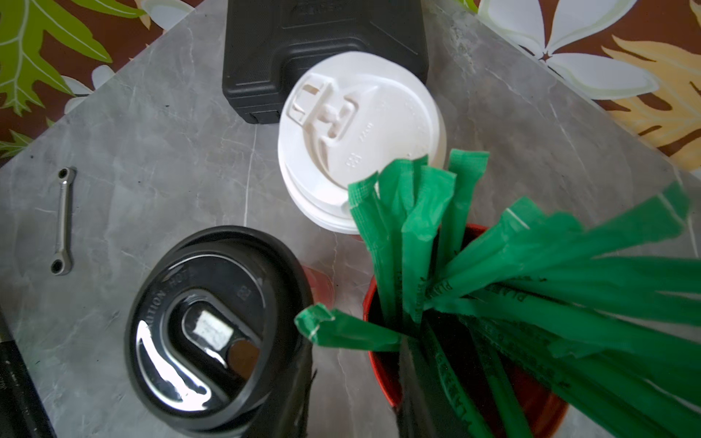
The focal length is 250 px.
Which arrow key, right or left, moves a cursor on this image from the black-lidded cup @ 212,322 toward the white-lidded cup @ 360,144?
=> right
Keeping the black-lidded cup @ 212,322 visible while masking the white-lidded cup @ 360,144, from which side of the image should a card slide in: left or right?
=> right
